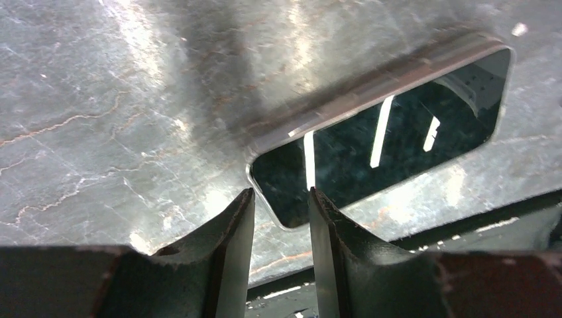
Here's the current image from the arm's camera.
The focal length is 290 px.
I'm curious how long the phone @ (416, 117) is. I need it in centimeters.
About 14.9 cm
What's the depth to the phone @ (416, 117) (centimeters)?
About 15.4 cm
